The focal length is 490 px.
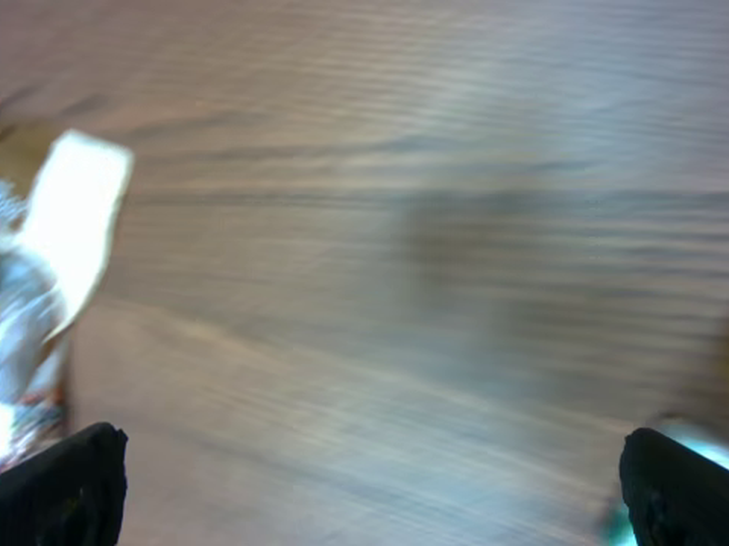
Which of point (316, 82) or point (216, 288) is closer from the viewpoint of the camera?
point (316, 82)

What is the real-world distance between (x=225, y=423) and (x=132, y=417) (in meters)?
0.067

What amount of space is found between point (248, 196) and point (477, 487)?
0.197 meters

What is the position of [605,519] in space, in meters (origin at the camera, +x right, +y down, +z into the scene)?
(0.122, 0.125, 0.243)

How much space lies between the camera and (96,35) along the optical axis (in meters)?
0.269

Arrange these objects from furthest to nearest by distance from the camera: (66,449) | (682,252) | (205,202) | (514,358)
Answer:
(205,202), (514,358), (682,252), (66,449)

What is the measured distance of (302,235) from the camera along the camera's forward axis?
259 mm

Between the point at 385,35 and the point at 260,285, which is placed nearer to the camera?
the point at 385,35

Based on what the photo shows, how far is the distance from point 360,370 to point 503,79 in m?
0.160

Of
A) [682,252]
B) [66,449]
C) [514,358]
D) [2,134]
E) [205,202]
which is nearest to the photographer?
[66,449]

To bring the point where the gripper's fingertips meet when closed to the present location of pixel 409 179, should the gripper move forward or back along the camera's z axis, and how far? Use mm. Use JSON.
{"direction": "forward", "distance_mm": 142}

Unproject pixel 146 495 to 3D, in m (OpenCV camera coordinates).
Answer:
(-0.143, 0.147, 0.330)

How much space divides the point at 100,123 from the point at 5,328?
0.131m

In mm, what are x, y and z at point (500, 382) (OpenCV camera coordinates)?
(68, 55, 244)

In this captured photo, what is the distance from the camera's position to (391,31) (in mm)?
226

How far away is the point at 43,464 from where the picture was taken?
0.073 metres

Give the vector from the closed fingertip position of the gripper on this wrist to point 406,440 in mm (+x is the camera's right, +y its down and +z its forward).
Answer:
(19, 56, 171)

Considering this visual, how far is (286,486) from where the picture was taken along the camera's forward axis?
295 millimetres

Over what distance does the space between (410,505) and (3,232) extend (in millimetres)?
282

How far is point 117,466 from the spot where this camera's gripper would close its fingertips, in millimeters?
49

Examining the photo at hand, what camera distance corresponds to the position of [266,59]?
0.245 meters

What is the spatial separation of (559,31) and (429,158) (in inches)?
3.04

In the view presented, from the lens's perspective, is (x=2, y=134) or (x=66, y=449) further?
(x=2, y=134)

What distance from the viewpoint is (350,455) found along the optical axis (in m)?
0.278

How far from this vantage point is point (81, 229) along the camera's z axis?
28.6cm

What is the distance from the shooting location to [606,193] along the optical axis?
8.37 inches

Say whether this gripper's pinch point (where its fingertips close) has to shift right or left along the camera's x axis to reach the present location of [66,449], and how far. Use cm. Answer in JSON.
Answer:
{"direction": "left", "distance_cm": 5.0}
